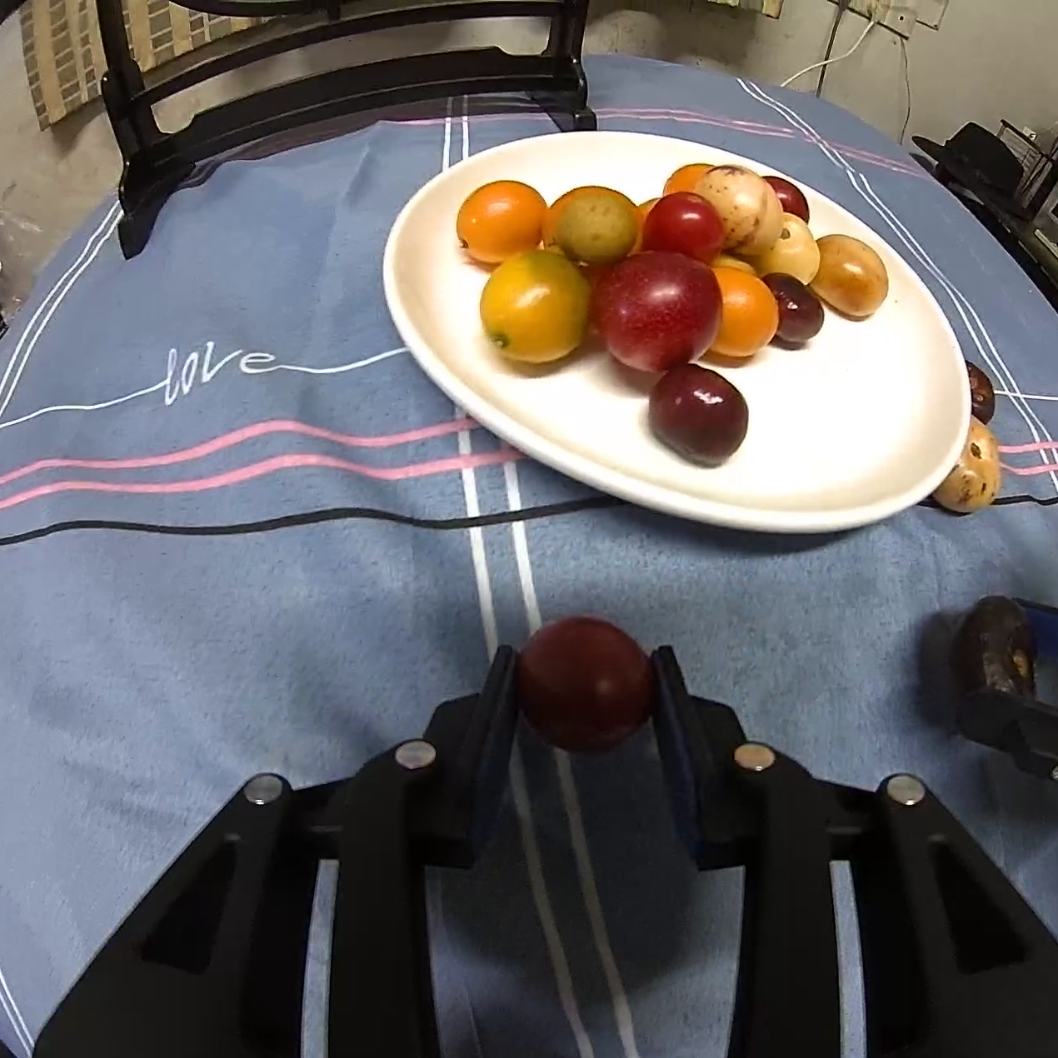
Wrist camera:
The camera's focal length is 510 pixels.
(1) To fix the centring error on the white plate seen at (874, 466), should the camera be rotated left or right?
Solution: right
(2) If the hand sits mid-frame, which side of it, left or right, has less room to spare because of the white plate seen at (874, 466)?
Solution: right
